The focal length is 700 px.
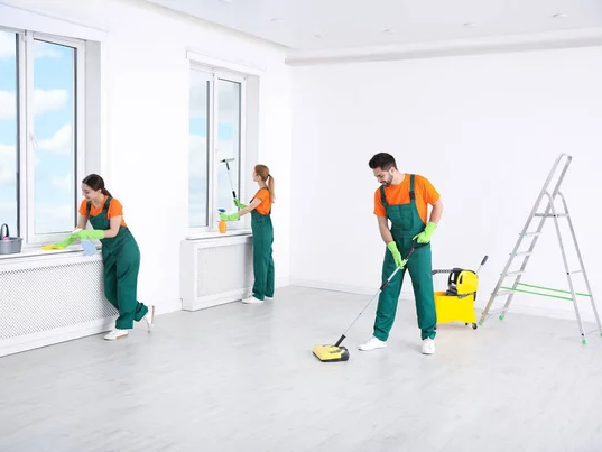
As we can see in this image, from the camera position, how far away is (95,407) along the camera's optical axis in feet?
12.5

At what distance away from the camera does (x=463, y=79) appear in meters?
7.06

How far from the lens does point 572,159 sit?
21.5 feet

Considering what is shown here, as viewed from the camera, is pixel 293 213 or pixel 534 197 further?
pixel 293 213

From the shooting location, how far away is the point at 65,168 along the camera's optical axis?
5.73 meters

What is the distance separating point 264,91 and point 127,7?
2120 millimetres

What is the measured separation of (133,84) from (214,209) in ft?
5.67

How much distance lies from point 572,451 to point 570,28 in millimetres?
4285

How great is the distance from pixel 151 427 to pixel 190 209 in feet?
12.2

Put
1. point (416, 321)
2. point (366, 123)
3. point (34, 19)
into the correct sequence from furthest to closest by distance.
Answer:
point (366, 123), point (416, 321), point (34, 19)

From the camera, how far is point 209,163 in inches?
283

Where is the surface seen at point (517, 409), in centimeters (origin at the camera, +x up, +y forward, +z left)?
(-104, 395, -123)

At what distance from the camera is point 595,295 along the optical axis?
6.44m

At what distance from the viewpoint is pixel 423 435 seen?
352 cm

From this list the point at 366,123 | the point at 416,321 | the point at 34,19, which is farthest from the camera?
the point at 366,123

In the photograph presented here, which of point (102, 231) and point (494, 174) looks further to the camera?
point (494, 174)

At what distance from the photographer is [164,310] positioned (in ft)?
21.1

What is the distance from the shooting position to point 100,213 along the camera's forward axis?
5.29 m

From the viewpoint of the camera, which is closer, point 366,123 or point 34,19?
point 34,19

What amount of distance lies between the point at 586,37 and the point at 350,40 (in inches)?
89.5

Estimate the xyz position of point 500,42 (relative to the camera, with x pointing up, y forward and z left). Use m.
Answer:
(1.77, 6.71, -1.92)

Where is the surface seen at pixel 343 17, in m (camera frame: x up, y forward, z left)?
(1.84, 6.15, -0.38)

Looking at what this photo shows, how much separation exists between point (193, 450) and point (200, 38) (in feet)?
14.7
